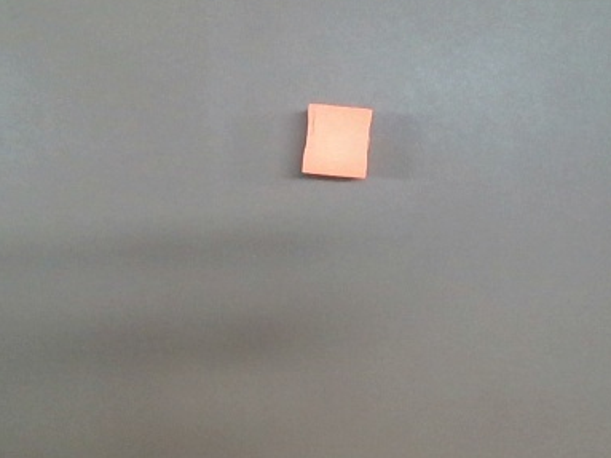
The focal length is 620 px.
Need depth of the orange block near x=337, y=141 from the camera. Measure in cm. 57.7 cm
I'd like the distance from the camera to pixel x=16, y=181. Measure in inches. 26.1 in
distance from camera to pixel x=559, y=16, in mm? 598 mm
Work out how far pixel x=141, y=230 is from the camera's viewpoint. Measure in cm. 66.0 cm
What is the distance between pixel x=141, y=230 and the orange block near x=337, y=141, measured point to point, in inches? 9.2 in
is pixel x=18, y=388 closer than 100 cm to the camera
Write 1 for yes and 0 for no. 1
